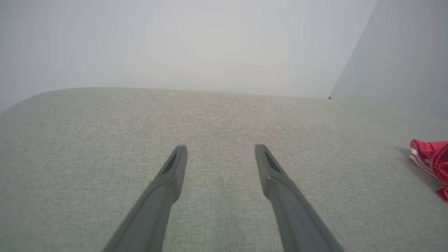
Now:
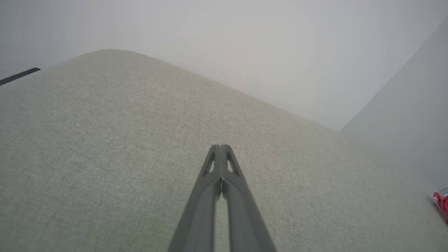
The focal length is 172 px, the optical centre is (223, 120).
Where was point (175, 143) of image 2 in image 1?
[107, 218]
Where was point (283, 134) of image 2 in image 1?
[268, 133]
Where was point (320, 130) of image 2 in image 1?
[311, 106]
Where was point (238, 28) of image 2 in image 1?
[182, 19]
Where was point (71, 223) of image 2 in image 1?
out of view
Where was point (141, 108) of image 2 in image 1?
[56, 174]
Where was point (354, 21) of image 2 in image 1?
out of view
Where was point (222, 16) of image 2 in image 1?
[157, 11]
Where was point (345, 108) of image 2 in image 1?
[329, 68]
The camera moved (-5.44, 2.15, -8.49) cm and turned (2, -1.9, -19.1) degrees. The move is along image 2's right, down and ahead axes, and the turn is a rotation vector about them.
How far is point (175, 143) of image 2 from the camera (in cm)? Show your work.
In image 1: (107, 218)
Lens distortion: small
Without the rotation = (107, 218) rotated by (-2, 1.9, 19.1) degrees = (87, 181)
Parallax in x = 87 - 175 = -88 px
Pixels from centre = 87 - 223 = -136 px
Depth = (focal length × move right - pixels from centre × move ahead) / parallax = (172 × (-5.44) - (-136) × (-8.49)) / (-88) = (-935.68 - 1154.64) / (-88) = -2090.32 / (-88) = 23.8 cm
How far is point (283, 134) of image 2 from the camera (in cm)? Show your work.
In image 1: (268, 133)
Lens distortion: small
Without the rotation = (268, 133) rotated by (-2, 1.9, 19.1) degrees = (266, 154)
Parallax in y = 154 - 134 = 20 px
Pixels from centre = 154 - 120 = 34 px
Depth = (focal length × move down - pixels from centre × move ahead) / parallax = (172 × 2.15 - 34 × (-8.49)) / 20 = (369.8 - (-288.66)) / 20 = 658.46 / 20 = 32.9 cm
